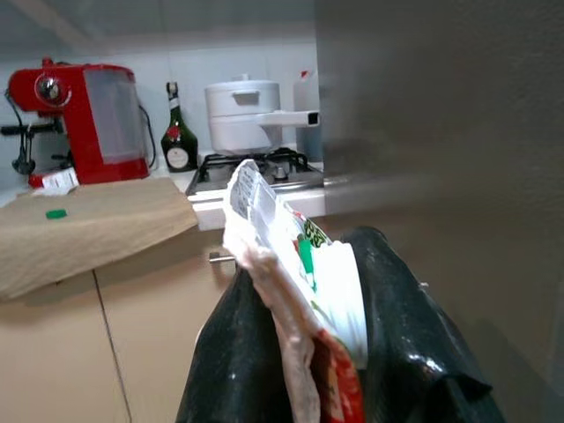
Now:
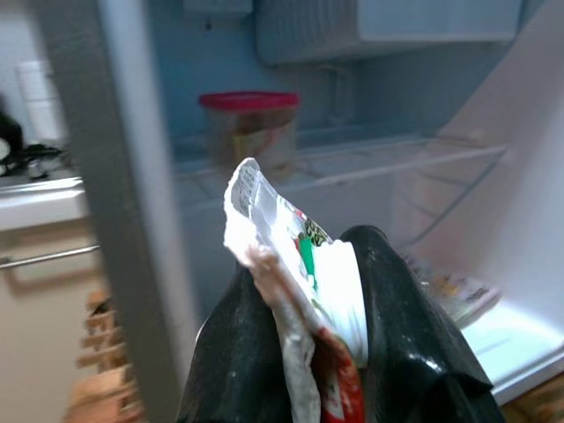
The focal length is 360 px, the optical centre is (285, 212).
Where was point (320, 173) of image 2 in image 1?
out of view
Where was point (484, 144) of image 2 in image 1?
out of view
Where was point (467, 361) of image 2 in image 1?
on the gripper
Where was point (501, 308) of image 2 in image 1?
out of view
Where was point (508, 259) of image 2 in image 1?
out of view
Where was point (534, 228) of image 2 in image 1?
out of view
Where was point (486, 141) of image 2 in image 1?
out of view
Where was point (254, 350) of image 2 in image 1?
on the gripper
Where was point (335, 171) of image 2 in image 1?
out of view
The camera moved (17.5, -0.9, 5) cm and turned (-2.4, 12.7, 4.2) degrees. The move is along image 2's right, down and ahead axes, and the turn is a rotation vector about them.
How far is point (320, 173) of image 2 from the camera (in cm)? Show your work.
In image 1: out of view, so can't triangulate
Estimated depth: about 33.3 cm
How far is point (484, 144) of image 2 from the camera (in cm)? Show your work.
In image 1: out of view, so can't triangulate
Estimated depth: about 40.1 cm
